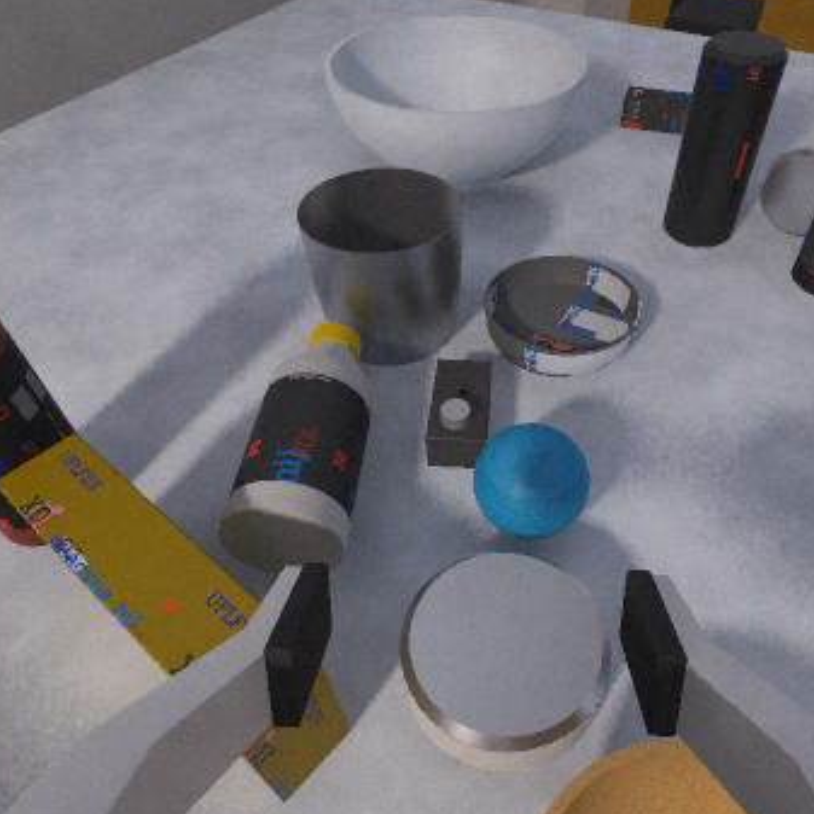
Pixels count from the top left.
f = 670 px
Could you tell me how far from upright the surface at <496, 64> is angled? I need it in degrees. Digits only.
28
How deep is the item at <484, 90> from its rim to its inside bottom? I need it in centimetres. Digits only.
8.0
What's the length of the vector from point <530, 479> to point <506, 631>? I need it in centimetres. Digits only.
6.8
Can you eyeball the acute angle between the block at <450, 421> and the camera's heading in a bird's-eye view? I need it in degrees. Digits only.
13
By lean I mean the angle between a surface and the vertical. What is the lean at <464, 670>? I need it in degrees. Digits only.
90
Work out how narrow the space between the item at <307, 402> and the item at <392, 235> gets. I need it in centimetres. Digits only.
0.9
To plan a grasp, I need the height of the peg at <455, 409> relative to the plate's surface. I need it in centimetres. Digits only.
0.8
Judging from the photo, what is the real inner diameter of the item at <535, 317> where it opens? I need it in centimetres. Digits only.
9.6
